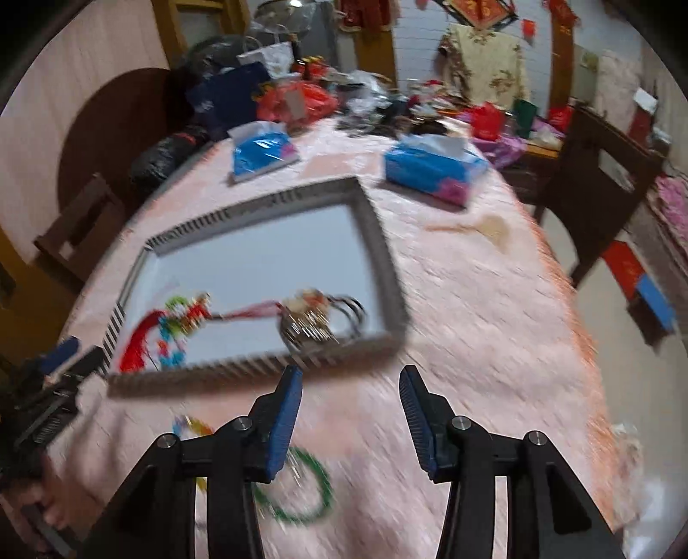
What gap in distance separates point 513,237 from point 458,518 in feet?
1.005

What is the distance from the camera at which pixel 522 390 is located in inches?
6.52

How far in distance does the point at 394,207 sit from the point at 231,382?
272 mm

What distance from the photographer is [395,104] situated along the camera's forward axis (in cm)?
46.9

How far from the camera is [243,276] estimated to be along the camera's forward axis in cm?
27.7

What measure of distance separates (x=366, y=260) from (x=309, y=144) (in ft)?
1.367

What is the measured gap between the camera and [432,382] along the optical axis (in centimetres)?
18.5

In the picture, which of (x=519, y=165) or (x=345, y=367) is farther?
(x=519, y=165)

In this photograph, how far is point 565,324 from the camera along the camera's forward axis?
7.36 inches

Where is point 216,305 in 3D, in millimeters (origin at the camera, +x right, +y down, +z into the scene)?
(-138, 0, 258)

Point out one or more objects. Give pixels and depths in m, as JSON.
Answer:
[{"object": "tassel charm", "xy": [181, 323], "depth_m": 0.240}, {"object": "trinket", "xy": [310, 323], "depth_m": 0.215}, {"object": "tray", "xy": [387, 267], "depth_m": 0.226}, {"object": "small fan", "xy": [486, 226], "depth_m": 0.276}]

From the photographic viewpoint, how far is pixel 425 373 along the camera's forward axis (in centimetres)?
19.0

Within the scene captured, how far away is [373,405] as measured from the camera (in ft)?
0.594

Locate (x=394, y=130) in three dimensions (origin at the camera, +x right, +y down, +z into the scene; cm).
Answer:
(10.4, -37.7, 47.5)

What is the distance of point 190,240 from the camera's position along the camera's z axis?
331 mm

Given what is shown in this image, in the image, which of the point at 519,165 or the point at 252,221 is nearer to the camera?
the point at 252,221

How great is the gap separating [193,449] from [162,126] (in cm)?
153.5

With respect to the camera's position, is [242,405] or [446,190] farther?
[446,190]
